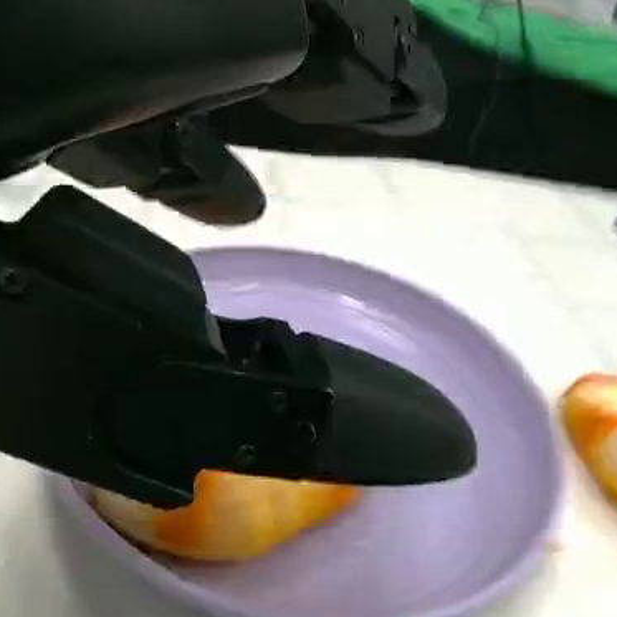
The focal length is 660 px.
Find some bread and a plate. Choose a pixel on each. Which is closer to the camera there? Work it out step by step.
Bread: pixel (217, 510), depth ≈ 19.2 cm
Plate: pixel (475, 503), depth ≈ 23.8 cm
Depths: 19.2 < 23.8
Answer: bread
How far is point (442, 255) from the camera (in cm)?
41.8
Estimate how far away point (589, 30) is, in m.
0.833
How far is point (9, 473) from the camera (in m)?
0.216
